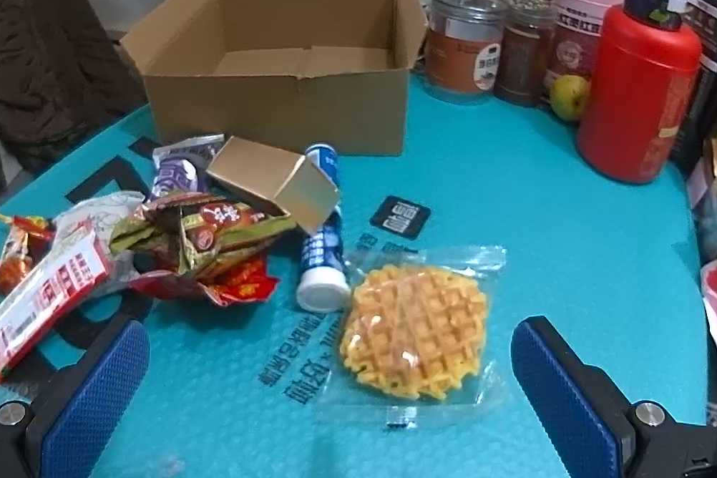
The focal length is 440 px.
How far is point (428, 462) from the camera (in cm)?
19.6
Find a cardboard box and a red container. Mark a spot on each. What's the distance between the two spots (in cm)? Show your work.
Cardboard box: pixel (266, 175), depth ≈ 27.7 cm
Red container: pixel (644, 66), depth ≈ 28.4 cm
Difference in the image plane ≈ 31.0 cm
Depth difference = 28.4 - 27.7 = 0.7 cm
Total distance = √(difference in the image plane² + depth difference²) = √(31.0² + 0.7²) = 31.0 cm
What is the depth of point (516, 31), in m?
0.414
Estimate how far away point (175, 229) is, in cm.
24.3
